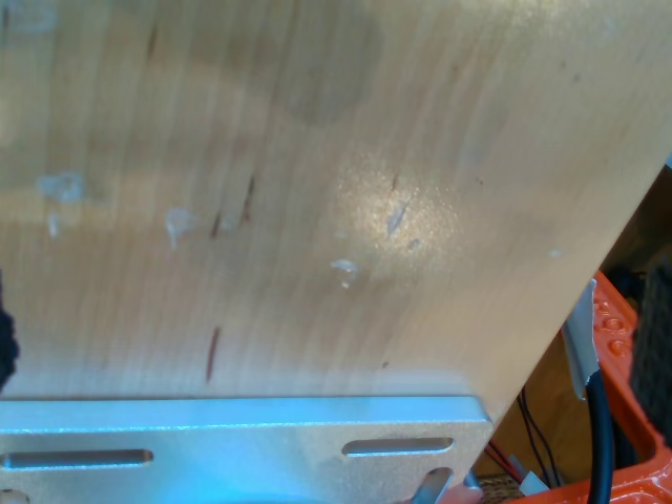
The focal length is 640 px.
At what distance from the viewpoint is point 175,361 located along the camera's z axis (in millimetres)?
142

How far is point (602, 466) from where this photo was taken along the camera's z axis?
0.192 metres

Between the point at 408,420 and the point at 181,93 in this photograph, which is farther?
the point at 408,420

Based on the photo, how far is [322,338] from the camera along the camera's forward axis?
15.0cm

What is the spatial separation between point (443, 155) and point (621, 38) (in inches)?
1.55

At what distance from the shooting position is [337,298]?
144 mm

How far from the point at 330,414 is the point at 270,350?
0.026m

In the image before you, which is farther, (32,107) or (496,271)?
(496,271)

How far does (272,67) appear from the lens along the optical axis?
0.109 meters

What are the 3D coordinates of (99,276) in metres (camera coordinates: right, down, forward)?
(-0.047, 0.005, 0.125)

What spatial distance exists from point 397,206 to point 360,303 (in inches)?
1.04

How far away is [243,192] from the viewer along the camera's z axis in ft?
0.399

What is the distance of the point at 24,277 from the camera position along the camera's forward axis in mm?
121

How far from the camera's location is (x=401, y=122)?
0.398ft

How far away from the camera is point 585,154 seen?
0.137 metres

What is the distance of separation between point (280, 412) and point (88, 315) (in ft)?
0.172

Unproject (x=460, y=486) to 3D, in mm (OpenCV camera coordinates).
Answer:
(35, 71, 192)

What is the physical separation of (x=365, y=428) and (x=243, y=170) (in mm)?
79

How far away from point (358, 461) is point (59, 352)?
81 mm

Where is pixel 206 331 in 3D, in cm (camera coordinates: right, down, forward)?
(-3.0, 1.8, 13.9)

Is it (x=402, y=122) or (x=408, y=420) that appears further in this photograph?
(x=408, y=420)
